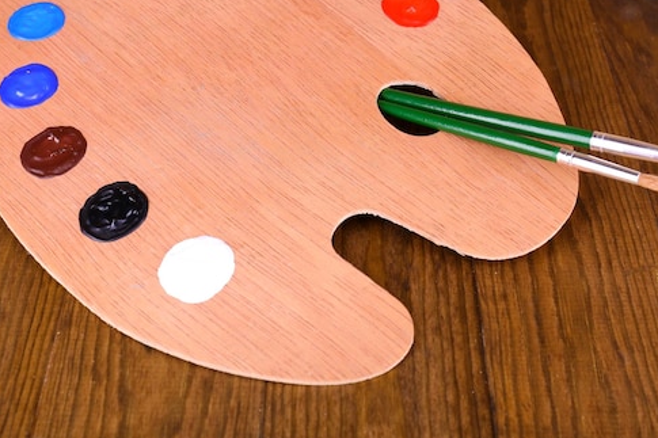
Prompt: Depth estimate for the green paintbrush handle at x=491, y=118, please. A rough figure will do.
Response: Roughly 612 millimeters.

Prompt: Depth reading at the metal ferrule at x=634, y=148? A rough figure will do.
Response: Roughly 585 millimeters.

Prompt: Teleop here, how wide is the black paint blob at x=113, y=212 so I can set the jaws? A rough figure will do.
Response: Roughly 29 millimeters.

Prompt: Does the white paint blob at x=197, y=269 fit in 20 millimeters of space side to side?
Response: No.

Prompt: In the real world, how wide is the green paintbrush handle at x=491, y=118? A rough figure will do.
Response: Roughly 7 millimeters.

